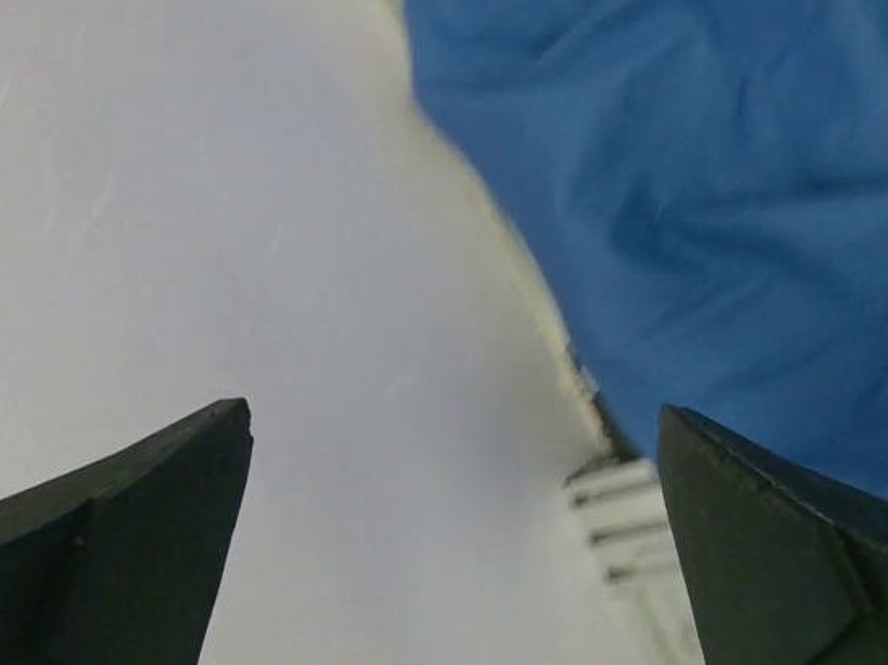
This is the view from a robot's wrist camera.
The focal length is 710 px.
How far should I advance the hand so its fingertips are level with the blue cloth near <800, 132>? 0.220 m.
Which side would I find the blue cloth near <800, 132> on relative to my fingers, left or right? Right.
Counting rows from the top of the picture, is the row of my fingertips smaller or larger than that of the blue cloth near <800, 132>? Larger.
